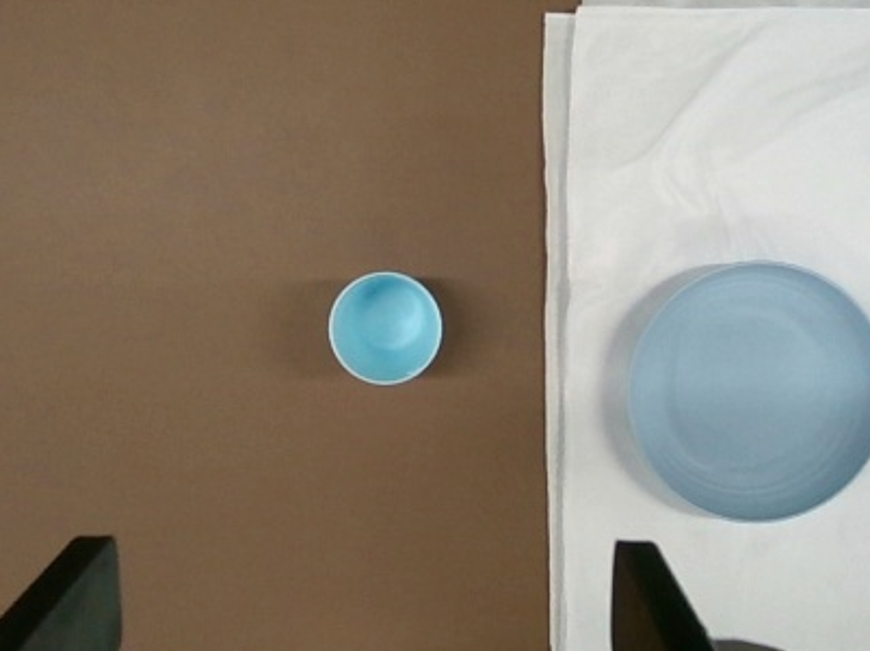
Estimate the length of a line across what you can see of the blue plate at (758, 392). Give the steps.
Actual size ~ 19.8 cm
Edge pixels: (748, 262), (748, 522)
Size in pixels = 522 - 262 = 260 px
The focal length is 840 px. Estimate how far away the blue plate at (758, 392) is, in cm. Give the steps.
Depth = focal length * actual size / size in pixels = 840 * 19.8 / 260 = 64.0 cm
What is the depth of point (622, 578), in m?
0.145
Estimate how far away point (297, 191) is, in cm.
64.9
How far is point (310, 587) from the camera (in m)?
0.660
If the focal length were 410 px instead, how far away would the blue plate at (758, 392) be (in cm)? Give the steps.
Depth = focal length * actual size / size in pixels = 410 * 19.8 / 260 = 31.2 cm
